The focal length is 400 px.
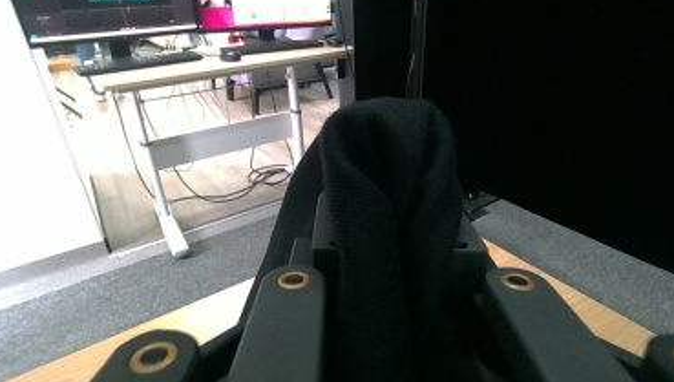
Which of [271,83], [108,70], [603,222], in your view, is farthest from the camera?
[271,83]

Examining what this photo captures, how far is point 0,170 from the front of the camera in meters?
1.45

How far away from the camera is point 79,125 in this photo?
11.028 ft

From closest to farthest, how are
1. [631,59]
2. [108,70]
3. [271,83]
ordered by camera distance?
[631,59] → [108,70] → [271,83]

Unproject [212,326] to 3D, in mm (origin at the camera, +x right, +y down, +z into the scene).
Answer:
(-151, 165, 487)

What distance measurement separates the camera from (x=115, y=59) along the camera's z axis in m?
1.66

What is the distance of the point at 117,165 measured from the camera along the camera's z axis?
2.62 m

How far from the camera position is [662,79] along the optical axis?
1015 mm

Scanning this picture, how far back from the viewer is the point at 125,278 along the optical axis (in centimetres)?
160.0

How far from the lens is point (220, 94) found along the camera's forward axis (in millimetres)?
3640

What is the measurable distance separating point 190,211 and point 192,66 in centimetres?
81.0

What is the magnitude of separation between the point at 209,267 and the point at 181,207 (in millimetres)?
600

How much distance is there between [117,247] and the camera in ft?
5.91

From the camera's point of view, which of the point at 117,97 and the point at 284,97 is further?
the point at 284,97

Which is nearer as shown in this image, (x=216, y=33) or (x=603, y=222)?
(x=603, y=222)

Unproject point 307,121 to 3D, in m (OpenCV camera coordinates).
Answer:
(-0.240, -0.577, 3.321)

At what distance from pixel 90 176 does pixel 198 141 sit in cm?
101.0

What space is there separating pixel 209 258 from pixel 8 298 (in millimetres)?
728

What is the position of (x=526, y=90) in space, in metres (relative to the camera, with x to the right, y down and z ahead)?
(0.648, -0.343, 1.330)

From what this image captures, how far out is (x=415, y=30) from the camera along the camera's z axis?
1.52 metres

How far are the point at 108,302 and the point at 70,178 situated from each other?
1.687ft

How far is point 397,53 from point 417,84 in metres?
0.15
